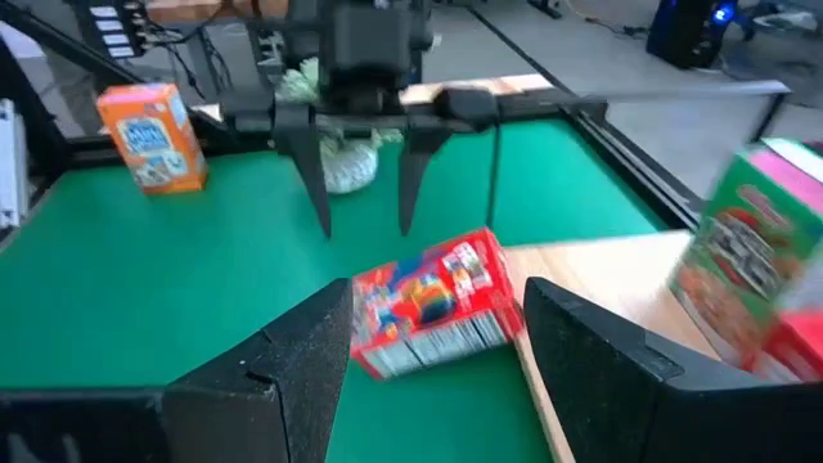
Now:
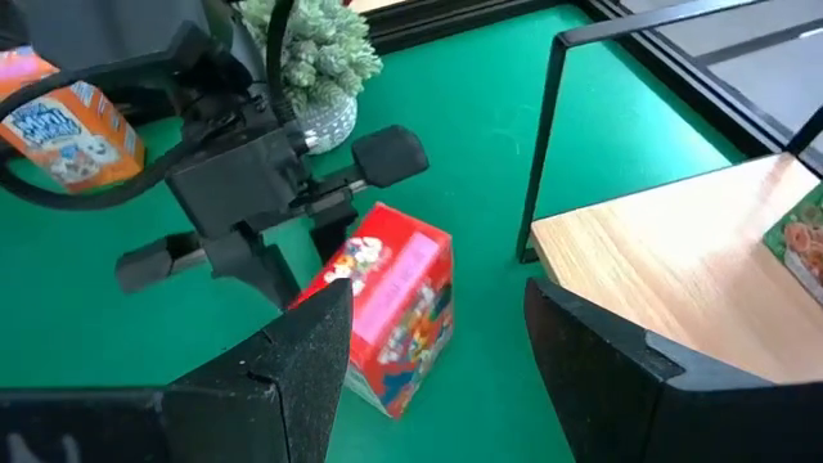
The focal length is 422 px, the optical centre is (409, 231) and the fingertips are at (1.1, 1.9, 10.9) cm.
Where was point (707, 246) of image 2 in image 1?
[628, 287]
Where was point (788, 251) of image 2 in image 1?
[681, 289]
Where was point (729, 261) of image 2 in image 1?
[641, 297]
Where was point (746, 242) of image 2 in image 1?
[657, 287]
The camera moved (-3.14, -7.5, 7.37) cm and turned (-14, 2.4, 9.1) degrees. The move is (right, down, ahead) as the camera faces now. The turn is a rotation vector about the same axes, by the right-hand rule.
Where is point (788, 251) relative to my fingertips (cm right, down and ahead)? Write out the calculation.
Match in image 1: (681, 289)
Lens distortion: small
Corrected for the turn = (681, 289) rotated by (14, -2.4, -9.1) degrees = (656, 144)
Disparity in x = 656 - 788 = -132 px
Pixels from centre = 656 - 409 = 247 px
Depth = (focal length * move right - pixels from centre * move ahead) / disparity = (422 * (-3.14) - 247 * 7.37) / (-132) = (-1325.08 - 1820.39) / (-132) = -3145.47 / (-132) = 23.8 cm
Right of the camera: about 21.7 cm
Down from the camera: about 1.2 cm
Offset = (right, down, depth) - fingertips = (21.7, 1.2, 23.8) - (1.1, 1.9, 10.9) = (20.6, -0.7, 12.9) cm
Is that point where the fingertips would close? no
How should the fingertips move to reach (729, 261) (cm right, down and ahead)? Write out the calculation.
Match in image 1: (641, 297)
Lens distortion: small
Corrected for the turn = (641, 297) rotated by (14, -2.4, -9.1) degrees = (618, 158)
Disparity in x = 618 - 729 = -111 px
Pixels from centre = 618 - 409 = 209 px
Depth = (focal length * move right - pixels from centre * move ahead) / disparity = (422 * (-3.14) - 209 * 7.37) / (-111) = (-1325.08 - 1540.33) / (-111) = -2865.41 / (-111) = 25.8 cm
Right of the camera: about 19.8 cm
Down from the camera: about 1.9 cm
Offset = (right, down, depth) - fingertips = (19.8, 1.9, 25.8) - (1.1, 1.9, 10.9) = (18.7, 0.0, 14.9) cm
Is that point where the fingertips would close? no
